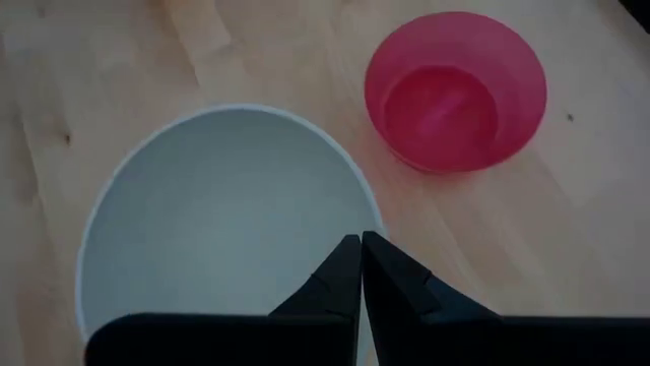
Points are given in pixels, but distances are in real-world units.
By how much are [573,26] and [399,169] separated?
0.185 metres

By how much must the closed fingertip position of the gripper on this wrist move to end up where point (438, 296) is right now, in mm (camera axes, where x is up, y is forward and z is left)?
(-2, -47, -10)

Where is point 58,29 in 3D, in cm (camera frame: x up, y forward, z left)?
(15.7, 33.0, 27.2)

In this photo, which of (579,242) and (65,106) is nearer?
(579,242)

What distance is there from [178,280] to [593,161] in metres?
0.298

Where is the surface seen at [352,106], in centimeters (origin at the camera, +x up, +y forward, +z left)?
(6.6, 27.5, -2.1)

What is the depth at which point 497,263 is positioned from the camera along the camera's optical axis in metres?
0.236

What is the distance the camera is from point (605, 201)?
0.773 feet

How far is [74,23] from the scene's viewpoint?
329 mm

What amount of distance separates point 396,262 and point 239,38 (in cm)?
29.0

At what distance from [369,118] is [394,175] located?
0.052m

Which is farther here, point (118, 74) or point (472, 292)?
point (118, 74)

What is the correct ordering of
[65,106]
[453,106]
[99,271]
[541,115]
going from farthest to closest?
[65,106] > [453,106] > [541,115] > [99,271]

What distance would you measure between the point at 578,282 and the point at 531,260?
0.032 m

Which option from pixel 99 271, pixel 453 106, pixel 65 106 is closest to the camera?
pixel 99 271

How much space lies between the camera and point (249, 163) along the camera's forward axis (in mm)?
184

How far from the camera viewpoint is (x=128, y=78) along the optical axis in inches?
12.10

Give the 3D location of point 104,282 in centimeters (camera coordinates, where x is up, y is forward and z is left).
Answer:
(-4.7, 16.0, 11.0)

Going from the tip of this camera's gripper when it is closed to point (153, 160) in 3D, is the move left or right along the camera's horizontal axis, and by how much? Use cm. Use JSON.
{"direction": "left", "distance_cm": 10.0}

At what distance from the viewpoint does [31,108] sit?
0.313 meters

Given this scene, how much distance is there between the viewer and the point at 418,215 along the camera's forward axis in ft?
0.819

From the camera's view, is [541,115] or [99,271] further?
[541,115]

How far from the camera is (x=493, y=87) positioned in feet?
0.856

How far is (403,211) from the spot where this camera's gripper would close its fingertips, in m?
0.150

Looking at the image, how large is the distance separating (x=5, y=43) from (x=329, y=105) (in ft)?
1.124

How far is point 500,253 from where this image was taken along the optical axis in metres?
0.237

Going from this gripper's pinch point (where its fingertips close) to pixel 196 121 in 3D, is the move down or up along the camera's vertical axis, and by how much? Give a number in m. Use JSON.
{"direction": "up", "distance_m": 0.050}
